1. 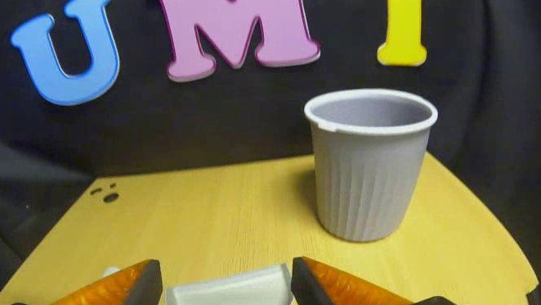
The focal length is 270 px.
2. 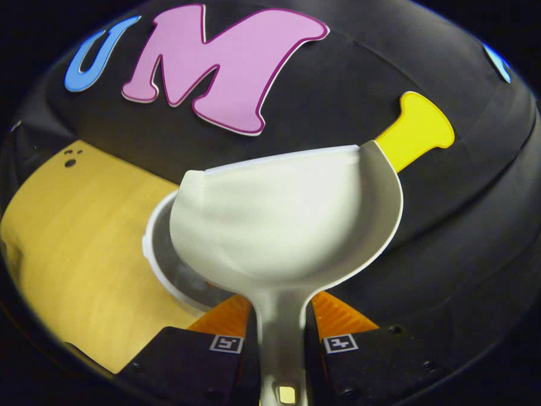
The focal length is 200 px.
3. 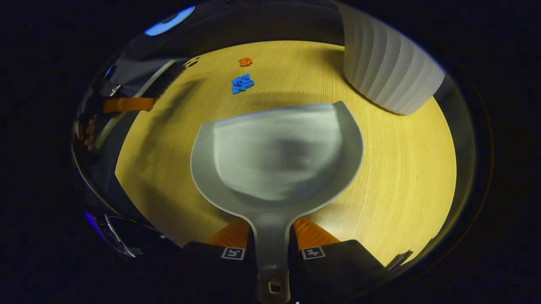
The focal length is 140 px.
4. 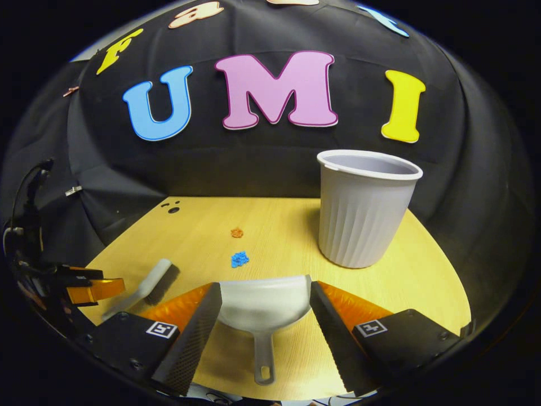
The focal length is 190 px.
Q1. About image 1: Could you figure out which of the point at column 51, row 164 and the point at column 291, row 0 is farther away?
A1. The point at column 51, row 164

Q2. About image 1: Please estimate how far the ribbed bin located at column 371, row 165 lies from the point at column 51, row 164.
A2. 85.2 cm

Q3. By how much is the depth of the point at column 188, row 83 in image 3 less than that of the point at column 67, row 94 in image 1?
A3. 20.1 cm

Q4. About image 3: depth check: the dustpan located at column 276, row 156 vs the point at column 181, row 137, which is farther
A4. The point at column 181, row 137

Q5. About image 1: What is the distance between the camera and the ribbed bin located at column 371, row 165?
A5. 35.0 cm

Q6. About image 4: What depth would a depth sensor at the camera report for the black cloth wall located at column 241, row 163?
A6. 62.3 cm

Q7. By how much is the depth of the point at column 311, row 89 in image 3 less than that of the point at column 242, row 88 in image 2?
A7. 8.2 cm

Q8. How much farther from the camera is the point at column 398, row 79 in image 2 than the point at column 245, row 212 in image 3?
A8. 9.2 cm

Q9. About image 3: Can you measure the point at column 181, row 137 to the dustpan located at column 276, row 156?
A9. 19.4 cm

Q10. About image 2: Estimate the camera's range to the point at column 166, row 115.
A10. 34.0 cm

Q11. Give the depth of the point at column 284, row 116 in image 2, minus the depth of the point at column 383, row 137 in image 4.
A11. -18.1 cm

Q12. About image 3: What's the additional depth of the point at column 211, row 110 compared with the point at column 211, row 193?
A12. 9.5 cm

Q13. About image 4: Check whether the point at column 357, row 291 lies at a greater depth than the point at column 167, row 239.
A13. No

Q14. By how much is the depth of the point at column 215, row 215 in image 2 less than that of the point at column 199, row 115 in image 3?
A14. 5.2 cm

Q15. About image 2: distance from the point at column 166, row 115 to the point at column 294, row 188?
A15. 37.1 cm

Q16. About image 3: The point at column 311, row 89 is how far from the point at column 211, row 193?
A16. 23.5 cm

